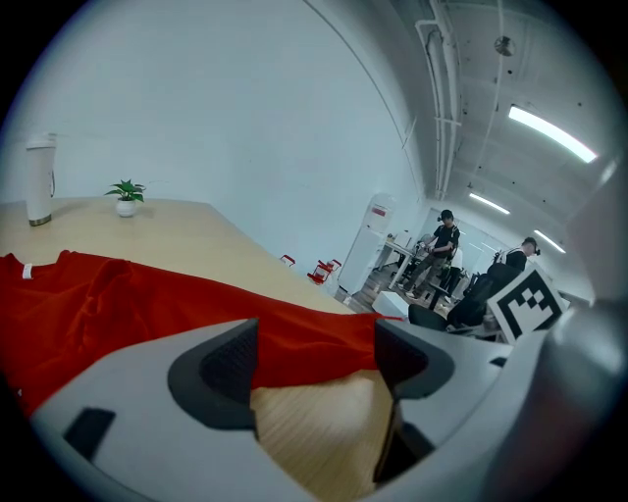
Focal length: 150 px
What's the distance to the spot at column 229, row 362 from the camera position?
Roughly 6.5 cm
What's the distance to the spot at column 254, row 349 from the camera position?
Roughly 9.5 cm
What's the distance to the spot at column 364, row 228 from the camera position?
Roughly 174.3 cm
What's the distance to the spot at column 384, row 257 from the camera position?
Roughly 307.5 cm
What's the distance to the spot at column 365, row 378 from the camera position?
Roughly 14.1 cm
